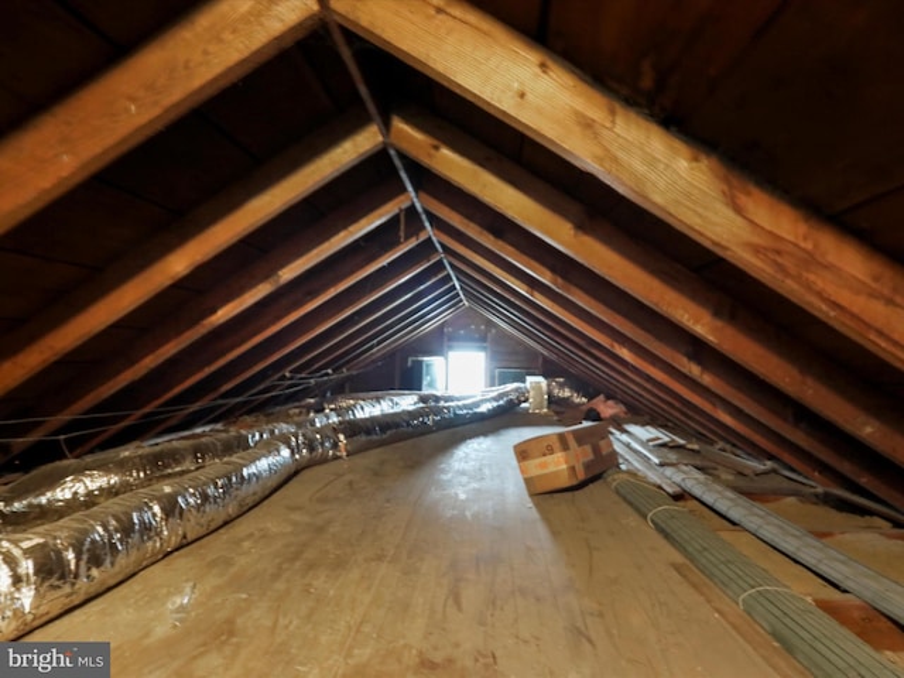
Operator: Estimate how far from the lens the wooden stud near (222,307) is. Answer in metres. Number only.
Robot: 3.69
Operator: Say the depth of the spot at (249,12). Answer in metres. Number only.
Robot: 2.03
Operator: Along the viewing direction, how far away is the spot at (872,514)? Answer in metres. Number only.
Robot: 4.48
